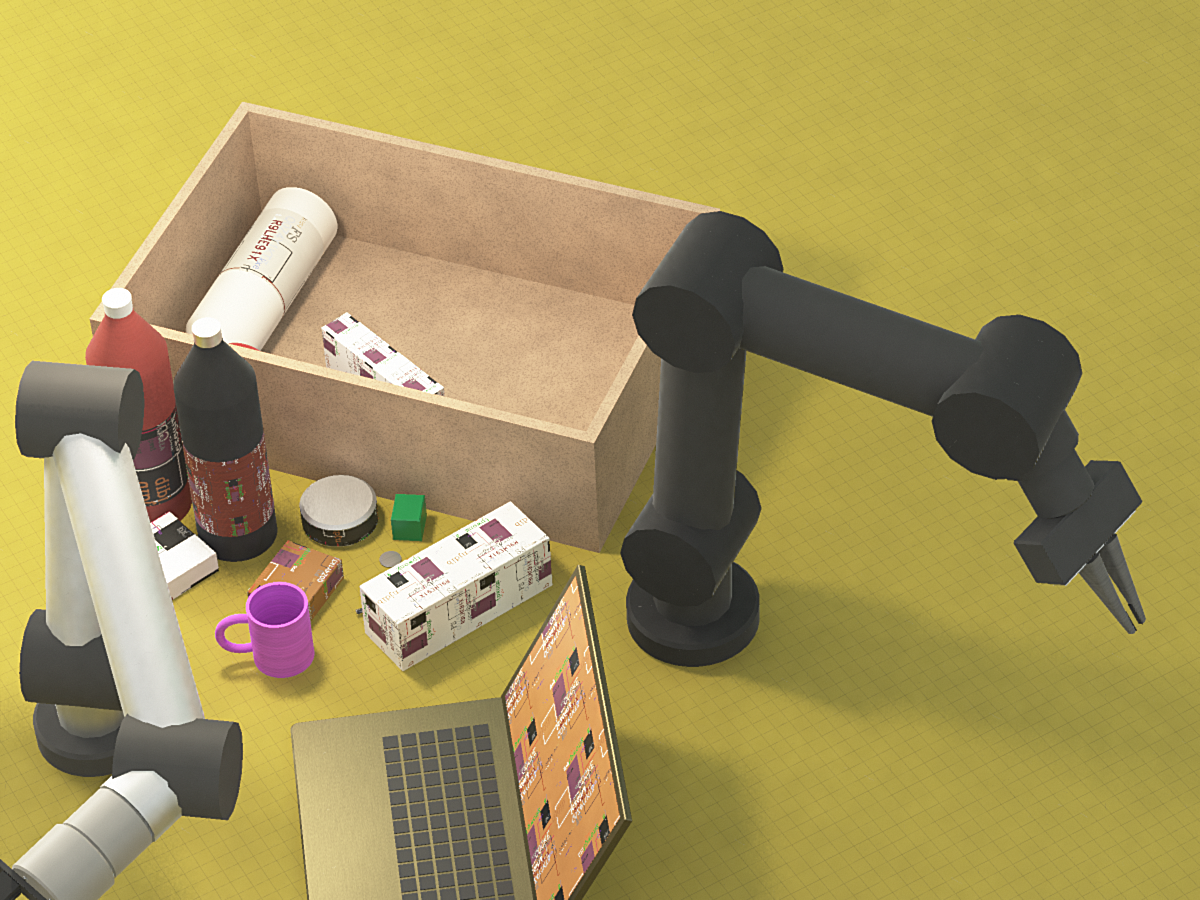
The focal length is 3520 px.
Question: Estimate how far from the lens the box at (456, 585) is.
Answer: 3.73 meters

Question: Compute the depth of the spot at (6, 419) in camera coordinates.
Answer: 4.04 meters

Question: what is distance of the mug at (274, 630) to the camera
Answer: 3.69 meters

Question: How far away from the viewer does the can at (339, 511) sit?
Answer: 3.87 meters

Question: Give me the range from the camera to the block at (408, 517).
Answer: 3.86 meters

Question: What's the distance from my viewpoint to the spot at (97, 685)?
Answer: 3.57 meters

